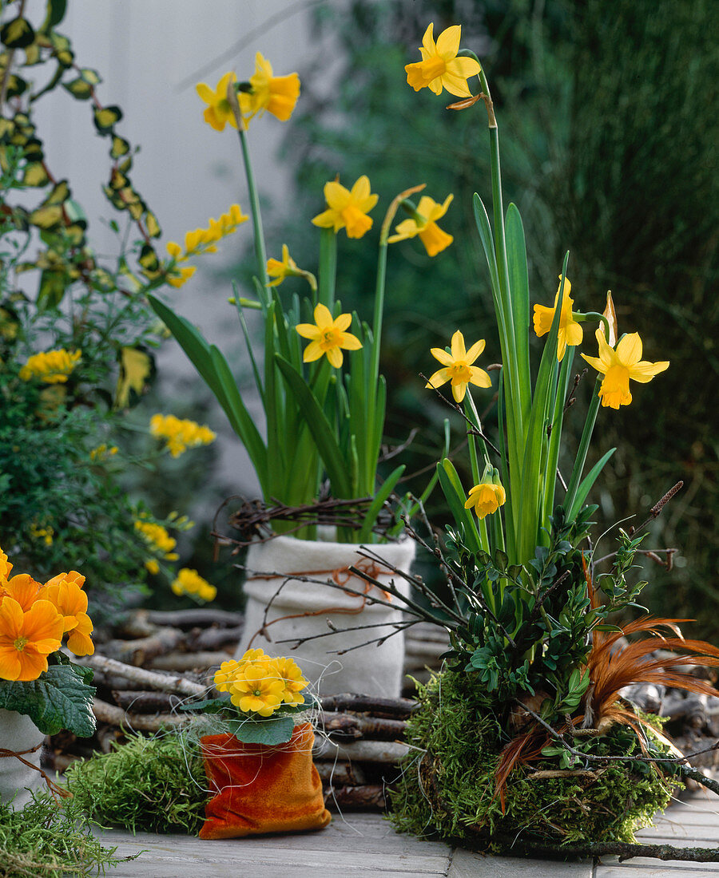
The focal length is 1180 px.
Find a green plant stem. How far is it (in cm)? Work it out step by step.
Position in the image: (255, 220)
Endpoints: (241, 128), (265, 310)
Size in pixels = √((265 − 241)² + (310 − 128)²) = 184 px
Actual size ≈ 16.4 cm
Distance = focal length × actual size ÷ size in pixels = 1180 × 16.4 ÷ 184 = 105.2 cm
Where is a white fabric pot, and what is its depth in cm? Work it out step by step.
Position in the image: (325, 607)
Endpoints: (248, 552), (403, 668)
Size in pixels = √((403 − 248)² + (668 − 552)²) = 194 px
Actual size ≈ 16.0 cm
Distance = focal length × actual size ÷ size in pixels = 1180 × 16.0 ÷ 194 = 97.3 cm
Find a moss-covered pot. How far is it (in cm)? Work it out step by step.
Position in the image: (530, 800)
Endpoints: (406, 761), (662, 808)
Size in pixels = √((662 − 406)² + (808 − 761)²) = 260 px
Actual size ≈ 17.9 cm
Distance = focal length × actual size ÷ size in pixels = 1180 × 17.9 ÷ 260 = 81.2 cm
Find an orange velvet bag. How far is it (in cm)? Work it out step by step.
Position in the image: (261, 786)
Endpoints: (210, 788), (321, 786)
Size in pixels = √((321 − 210)² + (788 − 786)²) = 111 px
Actual size ≈ 7.8 cm
Distance = focal length × actual size ÷ size in pixels = 1180 × 7.8 ÷ 111 = 82.9 cm
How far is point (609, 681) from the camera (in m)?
0.833
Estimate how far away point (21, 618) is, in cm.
73.8
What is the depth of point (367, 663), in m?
0.978
